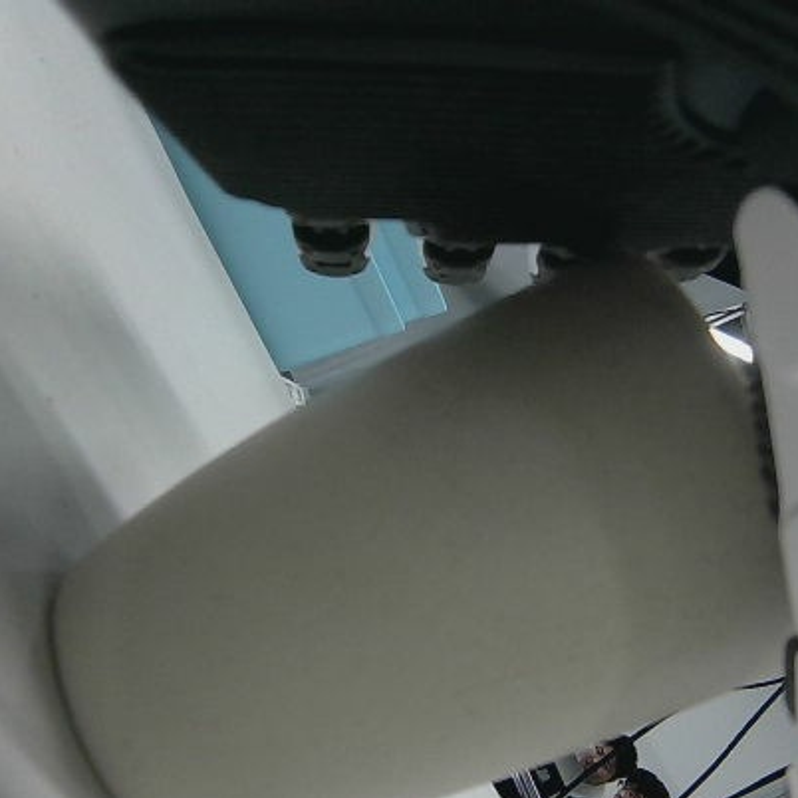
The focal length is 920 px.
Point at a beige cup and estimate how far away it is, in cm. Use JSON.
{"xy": [497, 556], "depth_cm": 11.8}
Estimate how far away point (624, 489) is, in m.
0.12
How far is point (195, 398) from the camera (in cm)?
31.9
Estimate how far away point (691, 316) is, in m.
0.12
